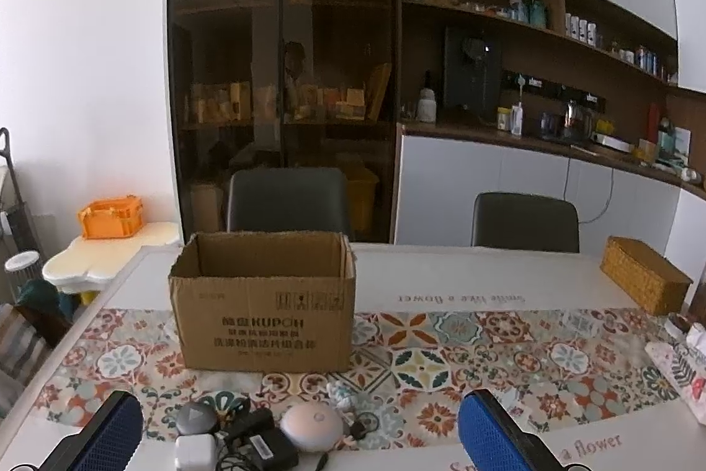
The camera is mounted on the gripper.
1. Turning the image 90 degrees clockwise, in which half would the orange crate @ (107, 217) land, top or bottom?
Top.
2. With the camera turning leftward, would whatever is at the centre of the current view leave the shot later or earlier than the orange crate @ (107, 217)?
Earlier.
